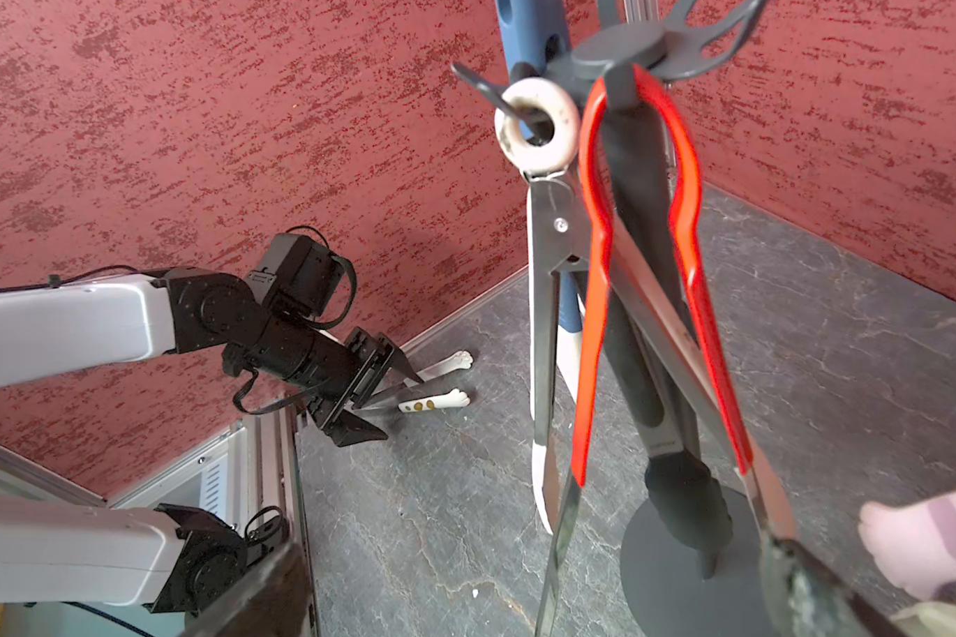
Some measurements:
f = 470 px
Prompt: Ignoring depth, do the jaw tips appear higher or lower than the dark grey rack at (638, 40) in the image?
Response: Lower

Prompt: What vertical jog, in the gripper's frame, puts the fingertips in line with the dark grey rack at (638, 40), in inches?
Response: Up 3.6 in

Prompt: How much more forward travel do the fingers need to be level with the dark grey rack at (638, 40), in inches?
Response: About 3.3 in

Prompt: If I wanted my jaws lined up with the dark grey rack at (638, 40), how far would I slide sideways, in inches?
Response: Right 1.1 in

